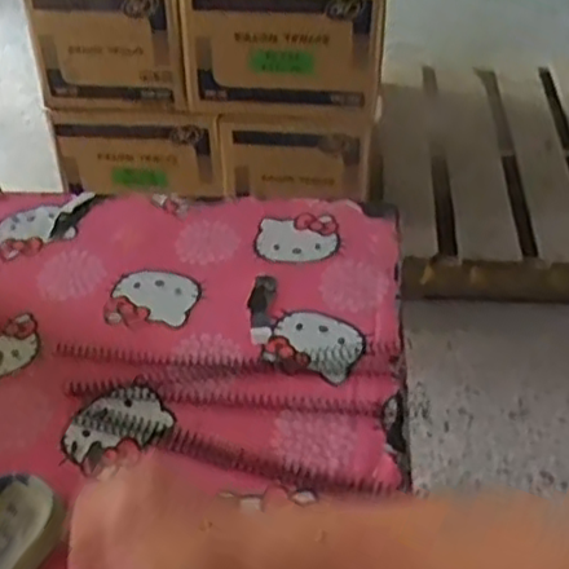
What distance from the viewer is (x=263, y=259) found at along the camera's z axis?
0.770 metres

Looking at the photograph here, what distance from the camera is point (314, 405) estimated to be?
625 mm

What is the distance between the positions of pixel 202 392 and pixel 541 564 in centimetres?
31.3

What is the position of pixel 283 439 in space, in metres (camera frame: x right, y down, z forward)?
(-0.001, 0.113, 0.609)

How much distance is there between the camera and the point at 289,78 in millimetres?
1810

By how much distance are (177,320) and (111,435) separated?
131 mm

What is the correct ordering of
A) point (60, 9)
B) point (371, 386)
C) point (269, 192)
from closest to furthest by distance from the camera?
point (371, 386)
point (60, 9)
point (269, 192)

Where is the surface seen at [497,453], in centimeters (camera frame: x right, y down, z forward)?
(41.5, 33.0, 164.8)

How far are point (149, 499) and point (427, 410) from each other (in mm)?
1324

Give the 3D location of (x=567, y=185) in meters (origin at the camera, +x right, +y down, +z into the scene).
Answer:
(0.748, -0.262, 2.260)

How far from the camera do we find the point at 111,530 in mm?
458

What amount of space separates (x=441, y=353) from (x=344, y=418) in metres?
1.283

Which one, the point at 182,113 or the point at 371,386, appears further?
the point at 182,113

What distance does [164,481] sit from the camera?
17.37 inches

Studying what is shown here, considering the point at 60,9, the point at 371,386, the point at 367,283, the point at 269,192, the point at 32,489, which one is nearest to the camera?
the point at 32,489

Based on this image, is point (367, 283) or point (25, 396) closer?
point (25, 396)

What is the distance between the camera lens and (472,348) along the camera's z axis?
190.3 centimetres

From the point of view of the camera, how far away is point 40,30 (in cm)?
180.0

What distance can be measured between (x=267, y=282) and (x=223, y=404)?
0.148 metres

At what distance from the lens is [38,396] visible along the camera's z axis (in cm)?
63.9

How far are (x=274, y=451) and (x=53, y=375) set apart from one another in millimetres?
188

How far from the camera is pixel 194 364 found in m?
0.661

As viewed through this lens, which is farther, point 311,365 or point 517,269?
point 517,269
